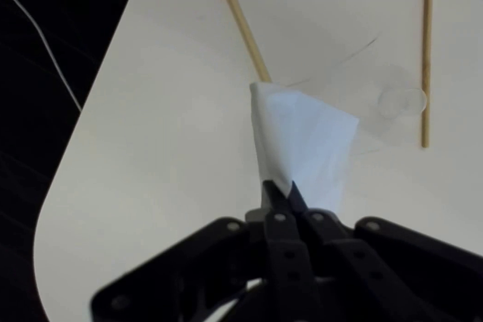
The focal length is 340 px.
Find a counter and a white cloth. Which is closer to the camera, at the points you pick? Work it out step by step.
Counter: at (149, 160), depth ≈ 30.8 cm
White cloth: at (315, 142), depth ≈ 17.0 cm
Depths: 17.0 < 30.8
Closer to the camera: white cloth
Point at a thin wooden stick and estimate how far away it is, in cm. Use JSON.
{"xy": [247, 38], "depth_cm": 28.8}
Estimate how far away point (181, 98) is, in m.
0.298
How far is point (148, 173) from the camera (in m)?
0.310
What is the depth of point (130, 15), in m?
0.290
